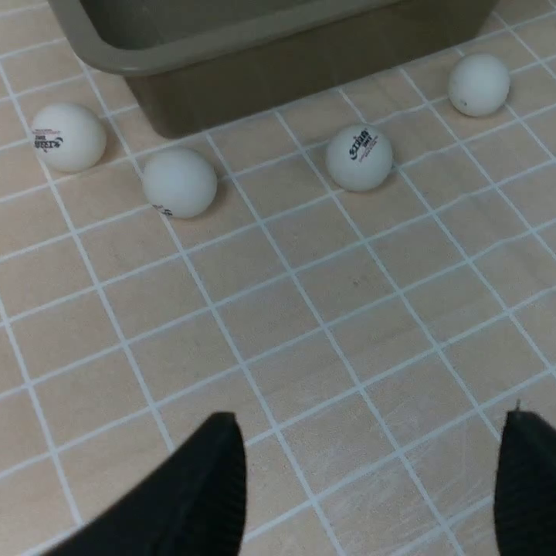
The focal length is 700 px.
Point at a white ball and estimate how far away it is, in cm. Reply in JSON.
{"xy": [67, 130], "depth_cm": 38.6}
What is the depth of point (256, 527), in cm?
31.9
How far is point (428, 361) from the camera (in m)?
0.372
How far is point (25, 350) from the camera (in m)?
0.354
